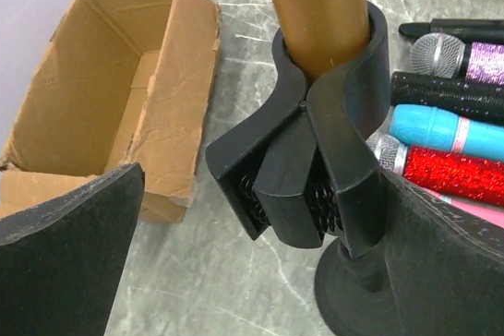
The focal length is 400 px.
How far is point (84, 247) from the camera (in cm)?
10.4
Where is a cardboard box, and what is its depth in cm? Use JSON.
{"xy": [112, 111], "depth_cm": 52.6}
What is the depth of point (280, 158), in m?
0.124
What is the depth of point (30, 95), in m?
0.417
